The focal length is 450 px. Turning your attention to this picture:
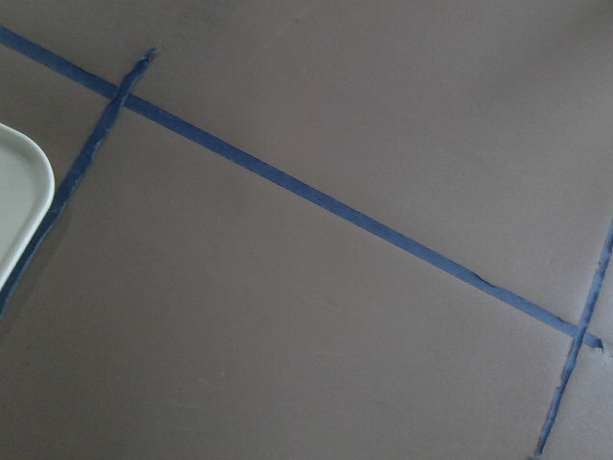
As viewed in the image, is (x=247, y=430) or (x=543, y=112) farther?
(x=543, y=112)

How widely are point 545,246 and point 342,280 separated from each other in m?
0.180

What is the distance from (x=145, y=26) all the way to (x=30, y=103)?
8.9 cm

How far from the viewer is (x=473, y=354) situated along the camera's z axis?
0.345m

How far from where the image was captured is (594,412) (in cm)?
37.2

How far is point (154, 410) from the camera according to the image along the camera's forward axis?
0.285 metres

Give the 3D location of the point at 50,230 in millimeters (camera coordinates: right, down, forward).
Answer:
(-159, -1, 275)

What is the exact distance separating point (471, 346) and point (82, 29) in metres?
0.355

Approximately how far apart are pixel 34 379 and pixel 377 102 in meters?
0.296

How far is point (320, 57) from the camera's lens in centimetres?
32.8

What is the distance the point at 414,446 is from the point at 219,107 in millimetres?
281

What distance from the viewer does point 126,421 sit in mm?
280

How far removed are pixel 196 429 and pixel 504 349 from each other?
0.239 meters

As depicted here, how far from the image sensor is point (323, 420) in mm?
312

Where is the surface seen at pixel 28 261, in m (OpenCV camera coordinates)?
(-0.170, 0.017, 0.271)

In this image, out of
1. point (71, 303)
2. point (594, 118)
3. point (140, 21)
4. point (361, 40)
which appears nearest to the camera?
point (71, 303)

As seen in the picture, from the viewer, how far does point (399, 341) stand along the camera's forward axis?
0.330 metres

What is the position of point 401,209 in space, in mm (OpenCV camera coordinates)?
(72, -17, 337)

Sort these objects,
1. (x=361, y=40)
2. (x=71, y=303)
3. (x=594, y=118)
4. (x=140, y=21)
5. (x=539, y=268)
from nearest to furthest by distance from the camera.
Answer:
(x=71, y=303) → (x=140, y=21) → (x=361, y=40) → (x=539, y=268) → (x=594, y=118)

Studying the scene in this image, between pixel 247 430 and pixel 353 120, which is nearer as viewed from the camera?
pixel 247 430

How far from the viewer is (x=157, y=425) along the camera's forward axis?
284 mm

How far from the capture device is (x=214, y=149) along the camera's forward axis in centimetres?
30.4

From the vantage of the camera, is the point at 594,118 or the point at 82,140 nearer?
the point at 82,140
